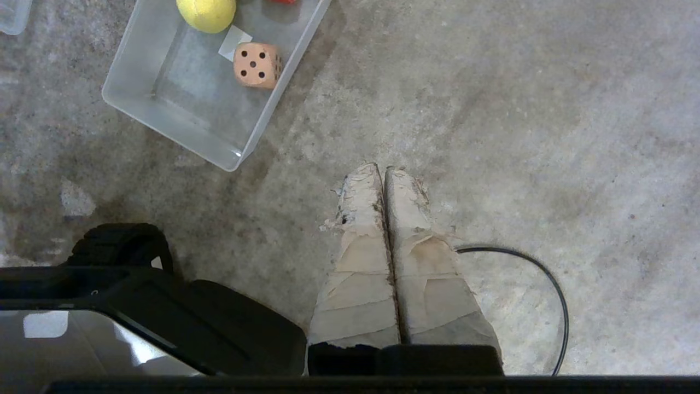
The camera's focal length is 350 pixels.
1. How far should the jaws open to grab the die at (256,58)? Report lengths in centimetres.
5.8 cm
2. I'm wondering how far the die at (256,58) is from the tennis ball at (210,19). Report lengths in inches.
2.7 in
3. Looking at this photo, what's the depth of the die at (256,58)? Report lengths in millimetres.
420 mm
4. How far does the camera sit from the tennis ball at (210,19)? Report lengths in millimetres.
411 mm
